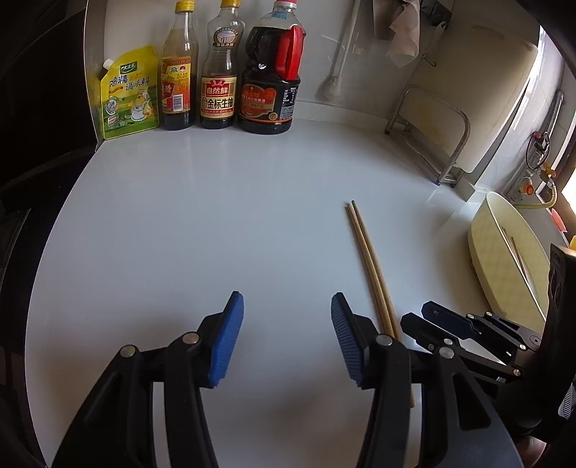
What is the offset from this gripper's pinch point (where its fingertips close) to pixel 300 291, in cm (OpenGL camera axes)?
(1.2, -0.8, -5.5)

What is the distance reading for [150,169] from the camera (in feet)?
0.82

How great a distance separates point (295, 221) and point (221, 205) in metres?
0.08

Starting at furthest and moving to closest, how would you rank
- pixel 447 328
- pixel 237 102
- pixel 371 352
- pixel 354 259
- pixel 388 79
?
pixel 388 79 → pixel 237 102 → pixel 354 259 → pixel 447 328 → pixel 371 352

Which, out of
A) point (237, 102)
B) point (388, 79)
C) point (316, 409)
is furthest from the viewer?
point (388, 79)

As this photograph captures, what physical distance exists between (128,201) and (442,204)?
49.4 cm

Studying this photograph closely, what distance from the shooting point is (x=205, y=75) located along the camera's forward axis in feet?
0.87

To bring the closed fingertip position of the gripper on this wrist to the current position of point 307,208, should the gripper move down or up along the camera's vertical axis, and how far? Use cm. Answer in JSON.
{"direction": "up", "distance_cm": 7.3}

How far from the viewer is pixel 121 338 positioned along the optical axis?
126 millimetres

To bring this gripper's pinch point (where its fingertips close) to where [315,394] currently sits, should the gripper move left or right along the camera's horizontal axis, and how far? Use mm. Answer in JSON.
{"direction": "right", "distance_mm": 21}

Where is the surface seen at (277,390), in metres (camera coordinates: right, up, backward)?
(-0.007, -0.106, -0.132)

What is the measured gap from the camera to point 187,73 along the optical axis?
250mm

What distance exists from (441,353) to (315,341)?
0.360 ft

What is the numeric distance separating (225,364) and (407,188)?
1.228 ft

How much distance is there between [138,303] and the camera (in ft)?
0.48

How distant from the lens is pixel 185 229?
202 millimetres

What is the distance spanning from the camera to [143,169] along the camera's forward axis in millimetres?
249

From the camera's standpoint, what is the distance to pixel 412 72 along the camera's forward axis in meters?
0.36

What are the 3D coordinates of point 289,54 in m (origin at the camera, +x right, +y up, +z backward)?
(0.004, 0.278, -0.243)

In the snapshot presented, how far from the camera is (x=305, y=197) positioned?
0.26 meters

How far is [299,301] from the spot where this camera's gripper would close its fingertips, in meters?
0.05

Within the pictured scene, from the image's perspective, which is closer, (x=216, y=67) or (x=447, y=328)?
(x=447, y=328)

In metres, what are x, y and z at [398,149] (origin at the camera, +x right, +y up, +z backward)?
(0.264, 0.216, -0.443)

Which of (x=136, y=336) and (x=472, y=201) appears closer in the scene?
(x=136, y=336)

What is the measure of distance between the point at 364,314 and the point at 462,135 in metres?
0.40

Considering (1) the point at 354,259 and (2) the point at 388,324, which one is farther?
(1) the point at 354,259

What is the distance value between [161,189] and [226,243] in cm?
11.8
